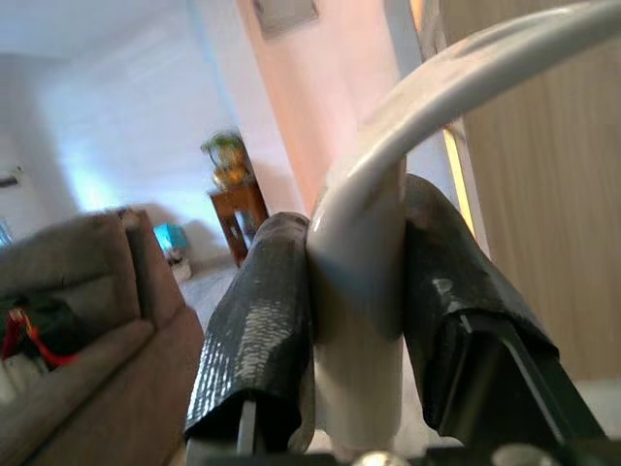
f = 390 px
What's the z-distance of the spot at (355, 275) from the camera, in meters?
Its depth is about 0.07 m.
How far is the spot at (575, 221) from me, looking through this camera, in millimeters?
Somewhere near 958 mm.
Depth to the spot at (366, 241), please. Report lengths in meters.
Looks like 0.07 m.
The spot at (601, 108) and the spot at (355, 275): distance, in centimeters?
Close to 105 cm.
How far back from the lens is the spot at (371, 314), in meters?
The depth is 0.08 m.
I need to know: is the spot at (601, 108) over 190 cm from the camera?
no
